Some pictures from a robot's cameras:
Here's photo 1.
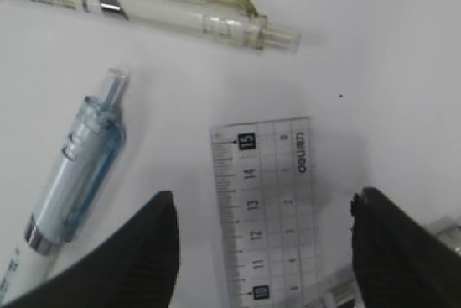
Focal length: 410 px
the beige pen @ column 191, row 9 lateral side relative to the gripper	left
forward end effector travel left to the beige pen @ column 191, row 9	1.1 inches
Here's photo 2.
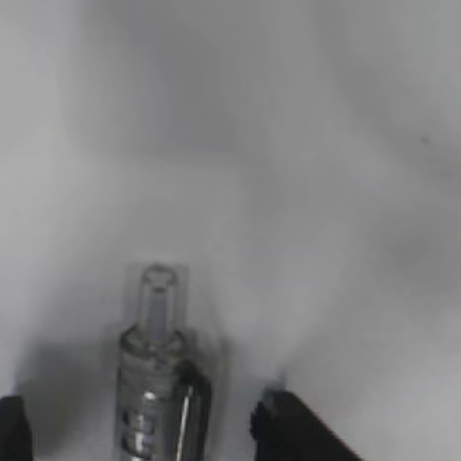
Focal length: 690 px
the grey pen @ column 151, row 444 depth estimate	4.5 inches
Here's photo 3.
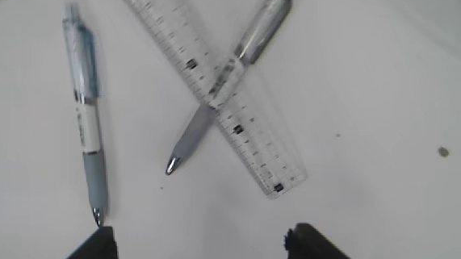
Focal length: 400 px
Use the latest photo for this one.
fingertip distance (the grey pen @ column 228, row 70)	5.6 inches
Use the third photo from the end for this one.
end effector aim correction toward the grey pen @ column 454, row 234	2.5 inches right; 0.8 inches down
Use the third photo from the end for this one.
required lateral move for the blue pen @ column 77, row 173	left
